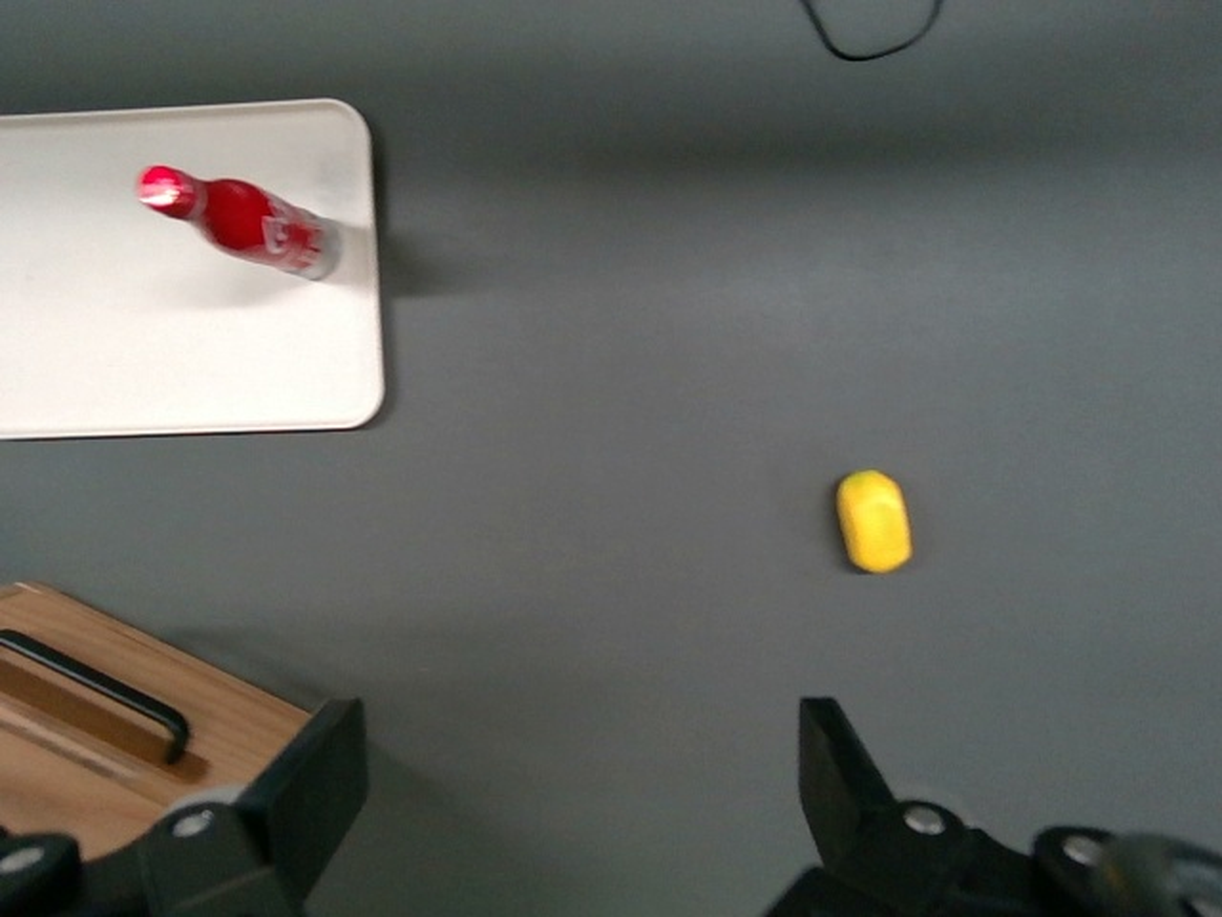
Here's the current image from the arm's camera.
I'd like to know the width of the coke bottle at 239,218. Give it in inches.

1.9 inches

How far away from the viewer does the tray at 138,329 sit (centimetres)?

62.4 centimetres

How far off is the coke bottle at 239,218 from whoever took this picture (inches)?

18.9 inches

